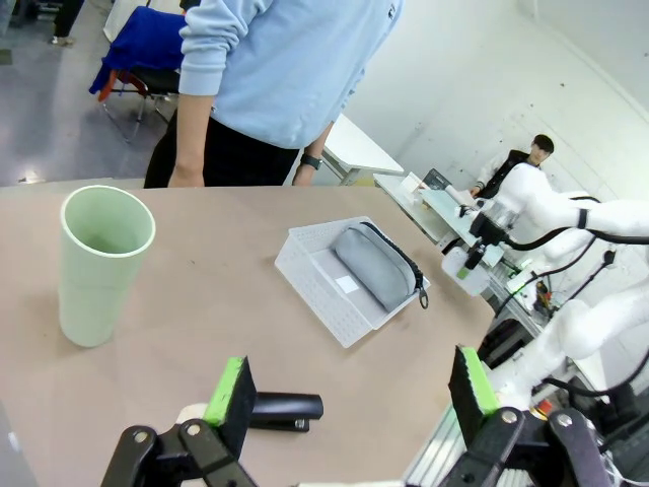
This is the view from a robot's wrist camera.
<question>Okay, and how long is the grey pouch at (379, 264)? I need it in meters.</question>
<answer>0.185 m</answer>
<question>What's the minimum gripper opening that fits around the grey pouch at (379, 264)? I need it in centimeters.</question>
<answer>10.2 cm</answer>
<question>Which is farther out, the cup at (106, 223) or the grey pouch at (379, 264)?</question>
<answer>The grey pouch</answer>
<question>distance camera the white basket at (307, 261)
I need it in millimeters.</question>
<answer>580 mm</answer>
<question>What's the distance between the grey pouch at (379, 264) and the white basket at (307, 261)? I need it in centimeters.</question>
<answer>19.7 cm</answer>
